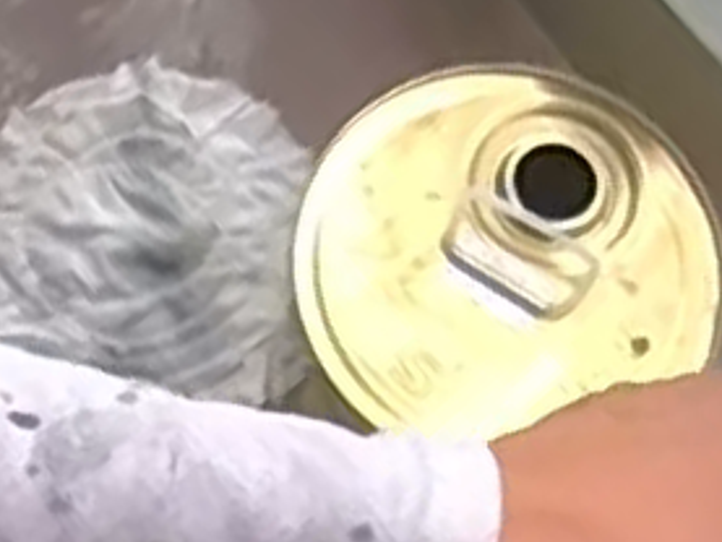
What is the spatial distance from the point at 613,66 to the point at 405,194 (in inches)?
11.37

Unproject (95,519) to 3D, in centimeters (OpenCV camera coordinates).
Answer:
(-5.2, 4.8, 31.9)

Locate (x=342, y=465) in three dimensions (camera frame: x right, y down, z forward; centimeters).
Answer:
(-0.4, 3.9, 33.8)

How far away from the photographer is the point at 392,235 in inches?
25.14

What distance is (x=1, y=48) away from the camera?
2.757 feet

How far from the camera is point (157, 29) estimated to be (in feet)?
2.813

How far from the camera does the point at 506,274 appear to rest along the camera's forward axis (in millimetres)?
639

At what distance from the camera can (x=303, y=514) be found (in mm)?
328

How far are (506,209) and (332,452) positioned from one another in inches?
12.35

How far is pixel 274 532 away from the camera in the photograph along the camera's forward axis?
32.6 centimetres

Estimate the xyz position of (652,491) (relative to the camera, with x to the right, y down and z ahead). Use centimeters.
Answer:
(6.0, 4.6, 35.4)

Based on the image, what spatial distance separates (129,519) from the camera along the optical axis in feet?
1.053

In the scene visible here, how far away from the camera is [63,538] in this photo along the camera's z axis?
1.049 ft

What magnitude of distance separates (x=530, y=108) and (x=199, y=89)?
248 millimetres

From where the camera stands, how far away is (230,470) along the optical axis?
0.326 m
